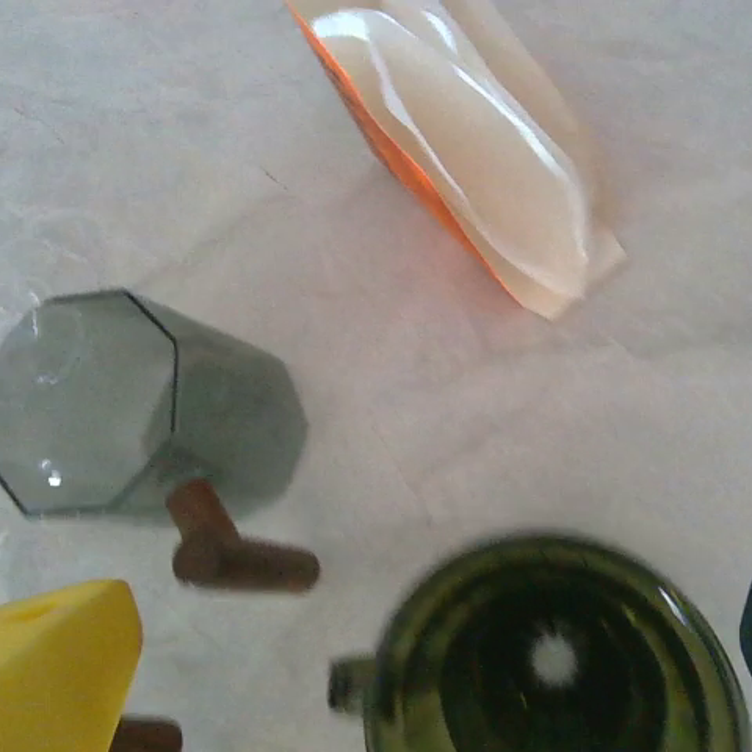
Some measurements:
Judging by the wrist camera, the tool tip reaches alignment with the brown handle @ column 162, row 729 by moving down.
To center on the brown handle @ column 162, row 729, the arm must translate left.
